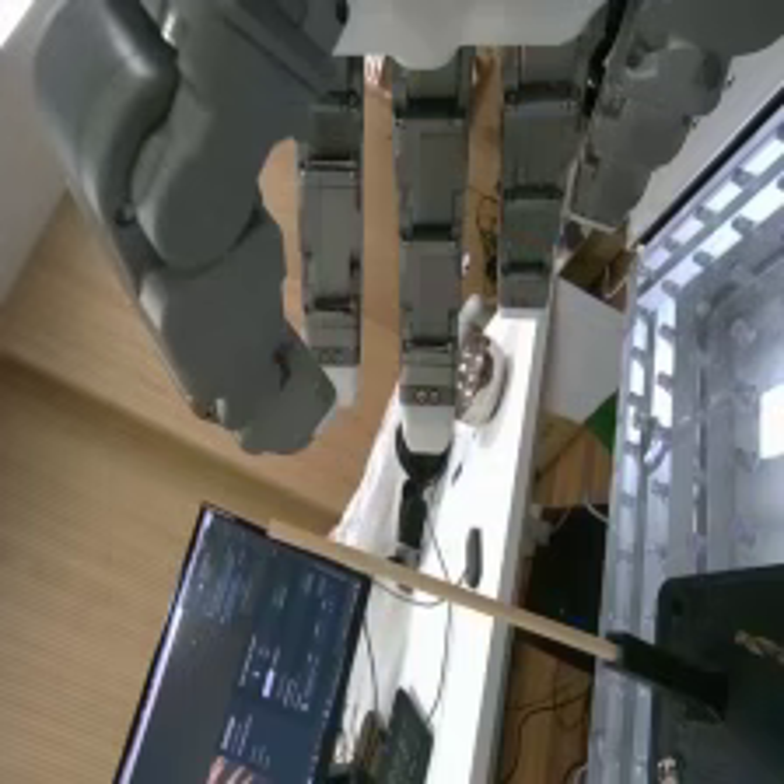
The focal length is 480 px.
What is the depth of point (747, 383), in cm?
23.1
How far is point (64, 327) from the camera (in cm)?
235.4
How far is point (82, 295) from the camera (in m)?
2.403
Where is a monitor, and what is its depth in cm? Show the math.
Location: (250, 680)
Edge pixels: (162, 644), (342, 702)
Span in pixels = √((342 − 162)² + (702 − 644)²) = 189 px
True span ≈ 32.0 cm
Depth = focal length × true span / span in pixels = 480 × 32.0 / 189 = 81.3 cm
